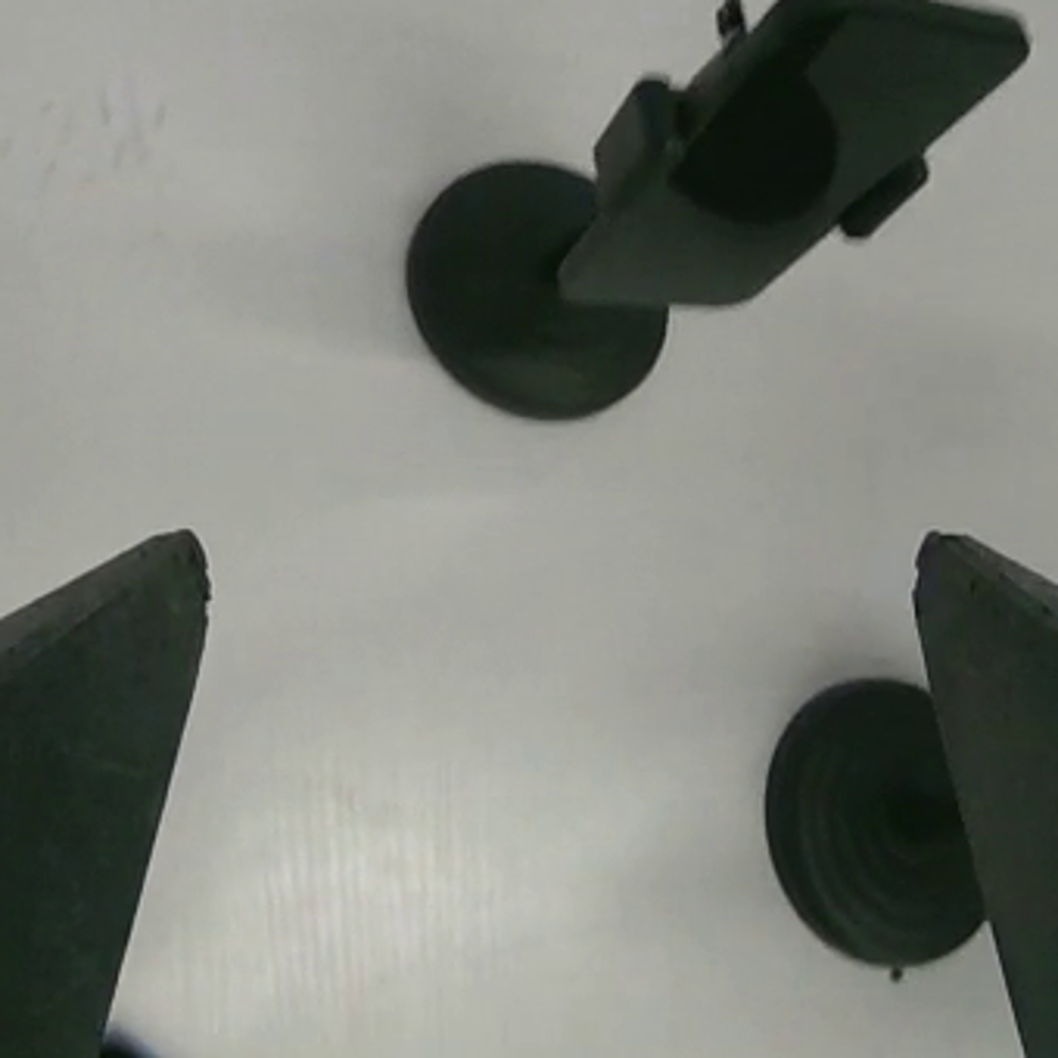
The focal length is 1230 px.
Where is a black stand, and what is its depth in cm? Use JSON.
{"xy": [866, 841], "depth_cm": 47.4}
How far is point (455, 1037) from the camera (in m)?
0.404
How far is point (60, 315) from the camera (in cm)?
42.1
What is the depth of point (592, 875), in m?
0.440
